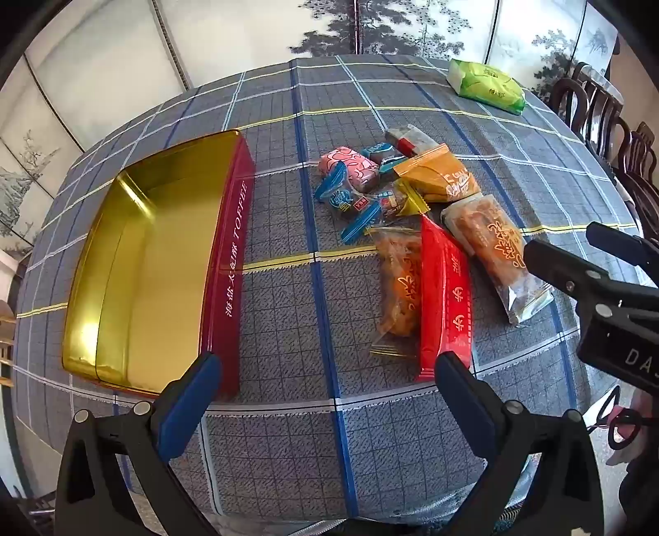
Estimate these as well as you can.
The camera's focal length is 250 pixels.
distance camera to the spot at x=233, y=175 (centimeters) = 18
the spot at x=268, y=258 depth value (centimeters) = 20
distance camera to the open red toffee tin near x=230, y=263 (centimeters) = 17
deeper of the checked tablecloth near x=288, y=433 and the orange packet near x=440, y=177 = orange packet
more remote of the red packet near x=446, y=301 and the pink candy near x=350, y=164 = pink candy
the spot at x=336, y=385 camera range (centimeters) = 16
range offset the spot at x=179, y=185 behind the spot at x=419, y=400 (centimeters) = 10
